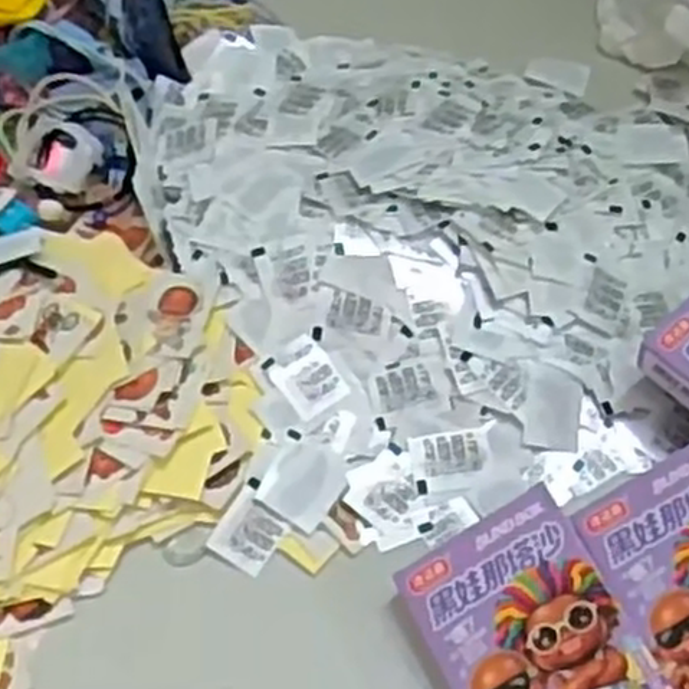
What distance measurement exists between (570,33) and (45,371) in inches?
12.57

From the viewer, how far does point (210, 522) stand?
15.96 inches

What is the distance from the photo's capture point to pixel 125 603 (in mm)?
395

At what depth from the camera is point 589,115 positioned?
49.1 cm

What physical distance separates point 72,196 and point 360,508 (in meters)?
0.200

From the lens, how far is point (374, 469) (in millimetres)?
413

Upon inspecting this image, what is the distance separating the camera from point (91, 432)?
0.412 metres

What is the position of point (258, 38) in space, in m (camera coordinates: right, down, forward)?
(-0.041, -0.148, 0.518)

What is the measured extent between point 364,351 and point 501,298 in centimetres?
6.1

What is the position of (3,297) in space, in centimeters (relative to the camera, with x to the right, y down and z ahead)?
(-13.9, -1.9, 44.5)

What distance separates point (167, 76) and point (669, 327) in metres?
0.272

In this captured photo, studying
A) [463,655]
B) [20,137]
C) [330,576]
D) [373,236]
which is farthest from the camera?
[20,137]

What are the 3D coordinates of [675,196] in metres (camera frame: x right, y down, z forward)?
(0.154, -0.069, 0.473)

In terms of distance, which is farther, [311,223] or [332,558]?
[311,223]

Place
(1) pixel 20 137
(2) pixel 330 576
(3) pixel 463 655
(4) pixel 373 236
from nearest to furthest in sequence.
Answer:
(3) pixel 463 655 < (2) pixel 330 576 < (4) pixel 373 236 < (1) pixel 20 137

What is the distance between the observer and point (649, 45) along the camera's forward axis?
51.4 cm

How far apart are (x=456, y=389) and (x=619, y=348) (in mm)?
72

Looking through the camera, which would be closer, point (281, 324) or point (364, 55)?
point (281, 324)

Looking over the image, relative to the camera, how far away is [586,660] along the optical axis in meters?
0.337

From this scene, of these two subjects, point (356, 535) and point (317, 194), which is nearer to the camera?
point (356, 535)

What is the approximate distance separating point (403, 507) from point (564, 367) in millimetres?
89

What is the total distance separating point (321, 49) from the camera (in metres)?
0.524

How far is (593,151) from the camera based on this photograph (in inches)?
18.66
